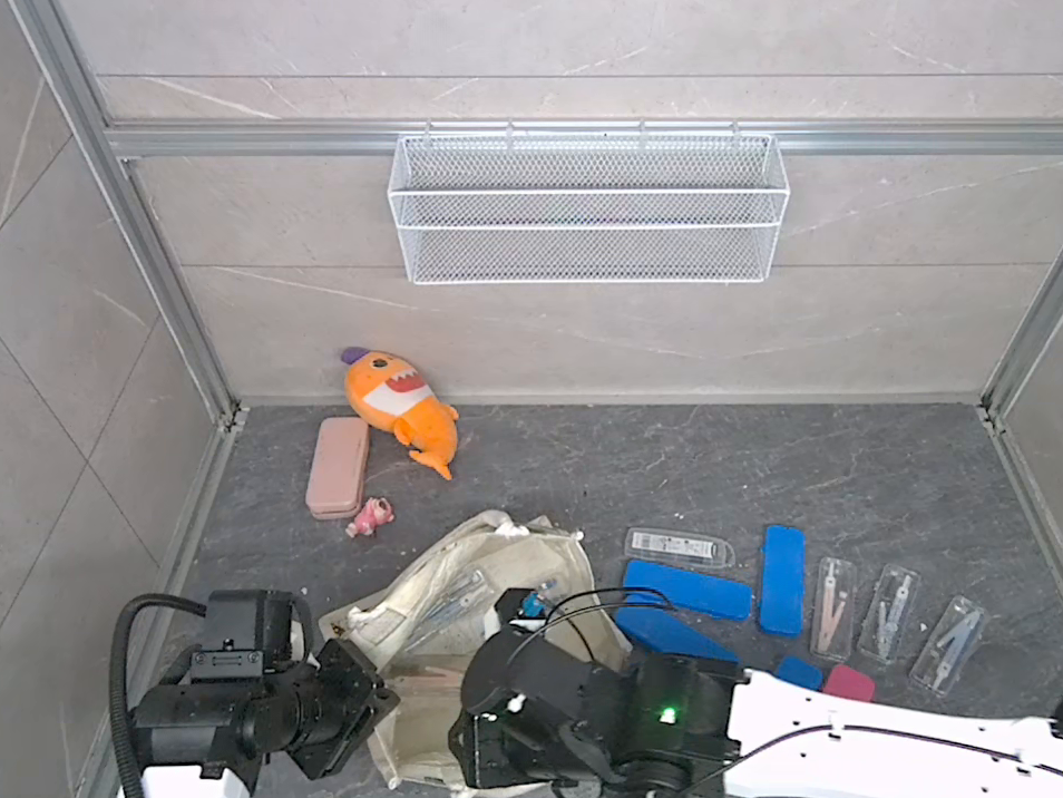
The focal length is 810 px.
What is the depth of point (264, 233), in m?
1.04
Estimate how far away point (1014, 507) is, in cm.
113.2
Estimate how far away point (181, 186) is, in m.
1.00
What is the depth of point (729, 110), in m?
0.93
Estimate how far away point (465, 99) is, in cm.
91.3
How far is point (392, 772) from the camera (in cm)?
70.5
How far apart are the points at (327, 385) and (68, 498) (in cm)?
41.1
